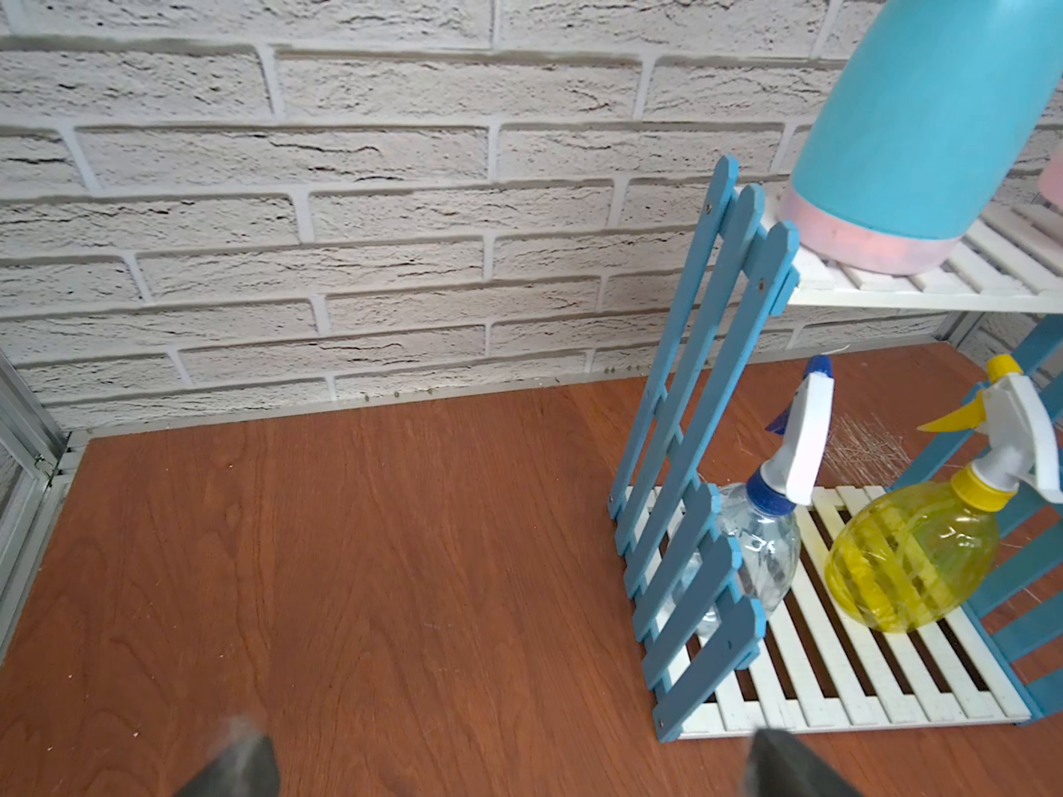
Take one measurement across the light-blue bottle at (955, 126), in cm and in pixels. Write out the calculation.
Actual size ≈ 7.9 cm
Edges: (846, 66), (1015, 160)
Apparent size = sqrt((1015 - 846)^2 + (160 - 66)^2) = 193 px
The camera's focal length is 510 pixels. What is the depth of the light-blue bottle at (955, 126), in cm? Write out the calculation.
Distance = focal length * actual size / apparent size = 510 * 7.9 / 193 = 20.9 cm
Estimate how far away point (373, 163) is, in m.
0.437
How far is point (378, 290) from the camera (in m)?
0.517
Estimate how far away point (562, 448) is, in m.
0.546
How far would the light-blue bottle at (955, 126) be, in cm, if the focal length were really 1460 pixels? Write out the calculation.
Distance = focal length * actual size / apparent size = 1460 * 7.9 / 193 = 59.8 cm
